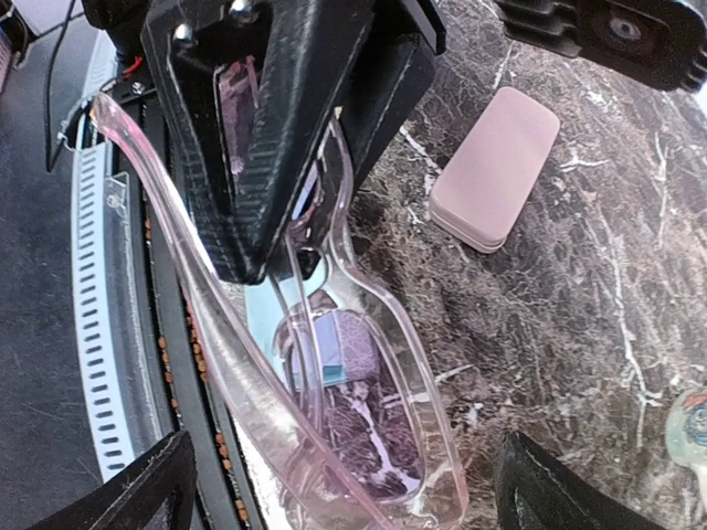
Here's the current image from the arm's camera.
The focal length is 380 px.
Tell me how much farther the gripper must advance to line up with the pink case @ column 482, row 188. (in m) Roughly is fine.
It's 0.21m.
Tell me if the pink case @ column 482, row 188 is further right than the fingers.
Yes
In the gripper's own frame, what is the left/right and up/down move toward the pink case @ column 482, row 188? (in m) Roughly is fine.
You'd move 0.11m right and 0.02m up.
